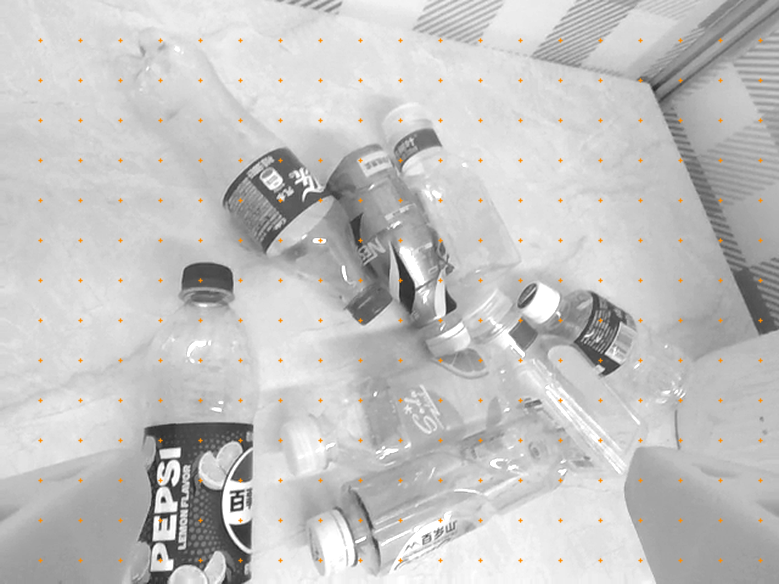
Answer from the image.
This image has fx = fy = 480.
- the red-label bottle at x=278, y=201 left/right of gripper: Left.
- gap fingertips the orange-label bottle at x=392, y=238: 10.1 inches.
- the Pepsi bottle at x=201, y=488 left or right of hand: Left.
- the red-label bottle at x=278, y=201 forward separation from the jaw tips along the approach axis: 9.0 inches.
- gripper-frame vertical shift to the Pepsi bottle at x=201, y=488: Down by 4.4 inches.
